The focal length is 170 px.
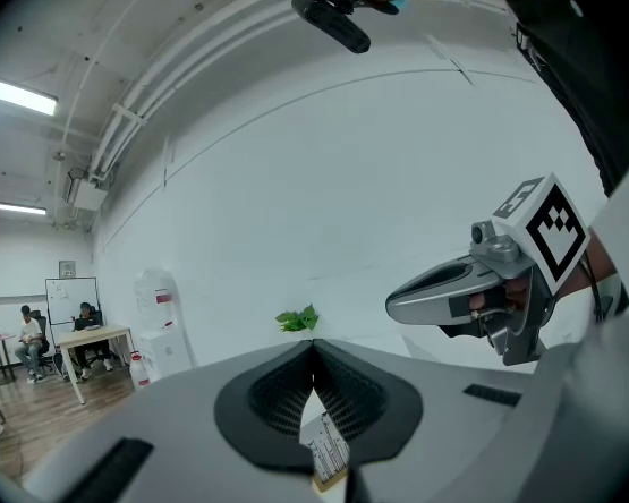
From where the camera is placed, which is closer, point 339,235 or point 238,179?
point 339,235

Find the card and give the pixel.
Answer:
[328, 453]

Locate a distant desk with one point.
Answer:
(83,338)

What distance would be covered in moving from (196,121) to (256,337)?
1.729 m

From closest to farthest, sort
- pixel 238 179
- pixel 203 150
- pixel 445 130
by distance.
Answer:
pixel 445 130 → pixel 238 179 → pixel 203 150

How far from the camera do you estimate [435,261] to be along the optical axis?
63.5 centimetres

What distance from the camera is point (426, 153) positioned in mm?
657

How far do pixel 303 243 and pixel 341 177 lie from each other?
1.150ft

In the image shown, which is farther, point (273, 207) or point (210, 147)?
point (210, 147)

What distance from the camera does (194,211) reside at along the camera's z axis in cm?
98.9

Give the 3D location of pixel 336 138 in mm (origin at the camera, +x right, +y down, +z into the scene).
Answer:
(110, -558, 766)

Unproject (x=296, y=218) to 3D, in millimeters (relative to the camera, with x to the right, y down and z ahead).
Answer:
(-85, -158, 797)

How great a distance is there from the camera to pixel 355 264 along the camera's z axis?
2.360 feet

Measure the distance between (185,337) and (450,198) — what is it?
176.4 cm

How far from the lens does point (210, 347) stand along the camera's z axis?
908mm

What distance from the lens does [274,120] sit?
0.864 m

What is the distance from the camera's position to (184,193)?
1034mm

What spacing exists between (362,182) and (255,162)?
0.593 m

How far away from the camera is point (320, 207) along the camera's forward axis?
770mm
